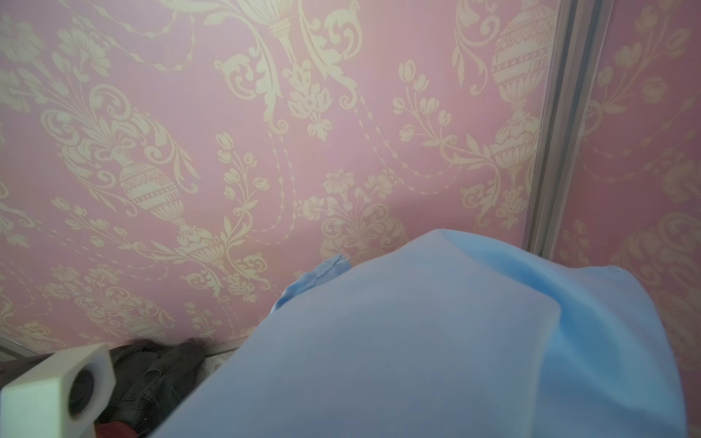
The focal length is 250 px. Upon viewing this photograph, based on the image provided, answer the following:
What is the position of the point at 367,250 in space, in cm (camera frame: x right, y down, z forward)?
(3.1, 6.8, 48.5)

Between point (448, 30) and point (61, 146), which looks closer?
point (448, 30)

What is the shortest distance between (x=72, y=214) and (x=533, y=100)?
726 mm

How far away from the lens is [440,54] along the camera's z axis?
30.2cm

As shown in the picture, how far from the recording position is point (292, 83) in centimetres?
31.1

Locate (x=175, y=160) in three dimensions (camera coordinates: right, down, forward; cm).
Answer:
(-25.8, -7.3, 35.9)

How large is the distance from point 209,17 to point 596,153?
19.71 inches

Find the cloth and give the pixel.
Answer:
(417, 341)

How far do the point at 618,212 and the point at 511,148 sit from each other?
15.1 centimetres

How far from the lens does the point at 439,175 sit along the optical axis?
1.316 feet

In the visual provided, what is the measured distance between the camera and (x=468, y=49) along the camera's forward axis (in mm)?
301

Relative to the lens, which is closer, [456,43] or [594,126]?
[456,43]

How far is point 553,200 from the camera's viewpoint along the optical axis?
16.13 inches

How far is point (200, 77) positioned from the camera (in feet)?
0.99

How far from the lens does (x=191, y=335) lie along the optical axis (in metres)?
0.61

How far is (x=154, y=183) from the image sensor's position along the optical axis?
1.240 ft

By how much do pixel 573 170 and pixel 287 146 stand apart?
429mm

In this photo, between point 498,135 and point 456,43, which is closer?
point 456,43
